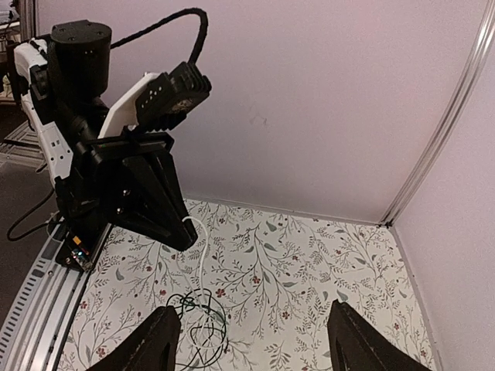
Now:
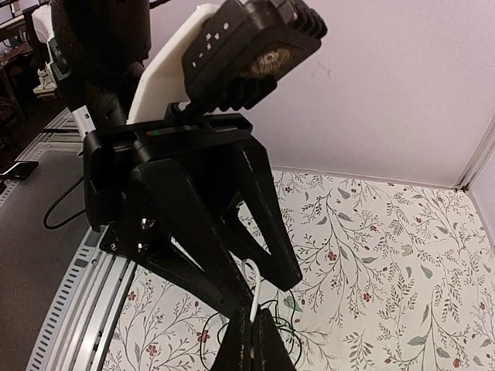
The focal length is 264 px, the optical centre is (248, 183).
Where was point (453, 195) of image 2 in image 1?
[375, 231]
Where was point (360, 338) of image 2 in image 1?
[279, 348]
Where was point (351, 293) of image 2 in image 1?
[272, 311]
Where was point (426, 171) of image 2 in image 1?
[351, 208]
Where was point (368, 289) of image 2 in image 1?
[287, 308]
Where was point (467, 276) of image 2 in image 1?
[382, 300]
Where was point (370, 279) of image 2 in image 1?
[289, 300]
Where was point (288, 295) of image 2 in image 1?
[216, 310]
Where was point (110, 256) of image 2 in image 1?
[64, 268]
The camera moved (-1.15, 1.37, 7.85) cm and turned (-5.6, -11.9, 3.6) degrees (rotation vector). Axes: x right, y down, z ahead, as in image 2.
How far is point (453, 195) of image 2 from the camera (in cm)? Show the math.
Match in image 1: (375, 231)
Lens distortion: too large to triangulate
Estimated depth: about 50.1 cm
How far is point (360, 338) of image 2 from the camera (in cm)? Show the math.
Match in image 1: (279, 348)
Lens distortion: too large to triangulate
Estimated depth: about 31.0 cm
